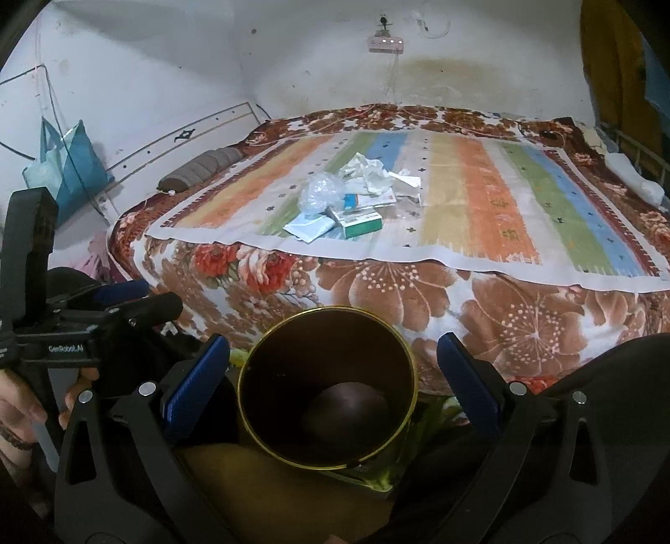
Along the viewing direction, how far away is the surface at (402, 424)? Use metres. 0.243 metres
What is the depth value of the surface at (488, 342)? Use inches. 11.8 inches
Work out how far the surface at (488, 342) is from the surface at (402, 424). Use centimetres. 16.6 centimetres
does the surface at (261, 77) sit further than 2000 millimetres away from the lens No
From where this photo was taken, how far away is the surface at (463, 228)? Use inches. 16.6 inches
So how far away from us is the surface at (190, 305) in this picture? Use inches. 25.6 inches
